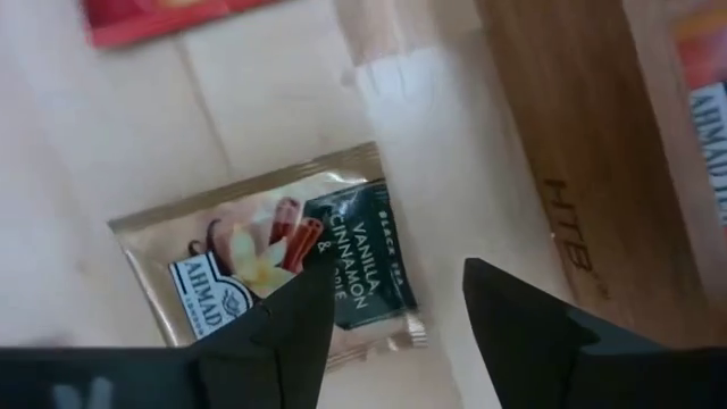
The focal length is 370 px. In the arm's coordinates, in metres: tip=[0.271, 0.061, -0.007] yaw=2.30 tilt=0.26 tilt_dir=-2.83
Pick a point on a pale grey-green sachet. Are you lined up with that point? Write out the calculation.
Pale grey-green sachet: pixel (278, 273)
Where the gripper would land: (397, 265)
Gap right in the image: about -0.035 m
Gap up in the image: about -0.001 m
Image right, in the arm's axes = (cos(yaw), sin(yaw)) = (cos(2.30), sin(2.30)) = (-0.666, 0.746)
Image up, in the arm's axes = (-sin(yaw), cos(yaw)) = (-0.746, -0.666)
Move = gap right * image right + gap up * image up = -0.035 * (-0.666, 0.746) + (-0.001) * (-0.746, -0.666) = (0.024, -0.025) m
Target = tip + move = (0.271, 0.061) + (0.024, -0.025) = (0.295, 0.036) m
Distance to move = sqrt(0.024^2 + (-0.025)^2) = 0.035 m
Lined up (within 0.02 m)? 0.035 >= 0.02, so no
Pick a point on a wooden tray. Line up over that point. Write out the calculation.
Wooden tray: pixel (579, 148)
Where the gripper would land: (397, 265)
Gap right in the image: about 0.044 m
Gap up in the image: about 0.036 m
Image right, in the arm's axes = (cos(yaw), sin(yaw)) = (cos(2.30), sin(2.30)) = (-0.666, 0.746)
Image up, in the arm's axes = (-sin(yaw), cos(yaw)) = (-0.746, -0.666)
Move = gap right * image right + gap up * image up = 0.044 * (-0.666, 0.746) + 0.036 * (-0.746, -0.666) = (-0.056, 0.009) m
Target = tip + move = (0.271, 0.061) + (-0.056, 0.009) = (0.215, 0.070) m
Distance to move = sqrt((-0.056)^2 + 0.009^2) = 0.057 m
Lined up to begin with (within 0.02 m)? 0.057 >= 0.02, so no
